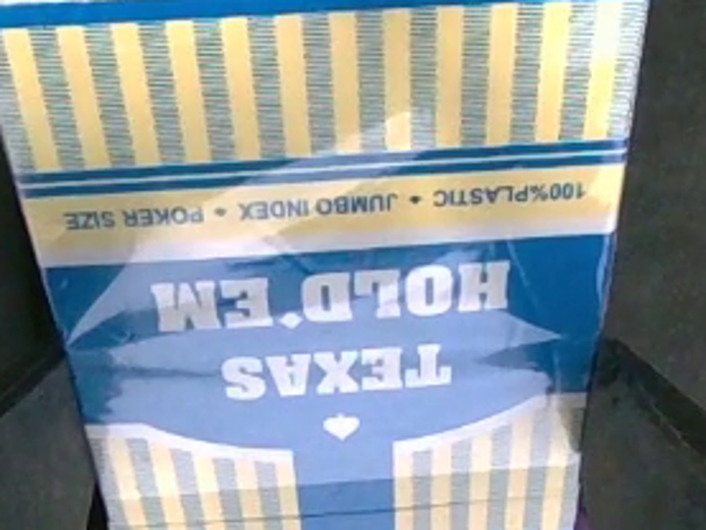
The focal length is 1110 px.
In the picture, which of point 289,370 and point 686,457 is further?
point 289,370

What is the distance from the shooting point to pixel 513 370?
0.444 feet

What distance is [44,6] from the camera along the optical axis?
0.339 feet

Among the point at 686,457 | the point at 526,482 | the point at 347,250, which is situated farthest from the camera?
the point at 526,482

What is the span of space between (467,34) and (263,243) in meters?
0.03

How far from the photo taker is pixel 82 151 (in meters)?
0.11

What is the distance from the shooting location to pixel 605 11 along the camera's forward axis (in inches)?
4.15

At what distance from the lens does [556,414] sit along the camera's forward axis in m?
0.14

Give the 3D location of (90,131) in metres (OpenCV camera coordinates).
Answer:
(-0.026, -0.013, 0.112)

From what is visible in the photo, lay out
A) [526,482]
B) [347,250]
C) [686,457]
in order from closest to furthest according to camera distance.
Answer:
[686,457] < [347,250] < [526,482]

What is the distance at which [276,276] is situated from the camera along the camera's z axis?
0.12 metres

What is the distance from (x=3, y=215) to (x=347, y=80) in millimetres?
48

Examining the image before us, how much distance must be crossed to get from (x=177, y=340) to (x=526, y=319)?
4.1 cm

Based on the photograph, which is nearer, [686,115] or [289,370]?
[289,370]

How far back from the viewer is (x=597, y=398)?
134 millimetres

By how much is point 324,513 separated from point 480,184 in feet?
0.18

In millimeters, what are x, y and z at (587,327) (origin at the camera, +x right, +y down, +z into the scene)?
(28, 7, 131)

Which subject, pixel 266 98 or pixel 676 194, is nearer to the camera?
pixel 266 98

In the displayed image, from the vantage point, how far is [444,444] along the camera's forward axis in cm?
14.2

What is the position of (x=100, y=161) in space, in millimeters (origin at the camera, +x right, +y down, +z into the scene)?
(-26, -11, 114)

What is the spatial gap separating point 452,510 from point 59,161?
0.234 ft

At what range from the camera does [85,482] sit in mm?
137

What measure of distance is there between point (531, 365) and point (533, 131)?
0.03m
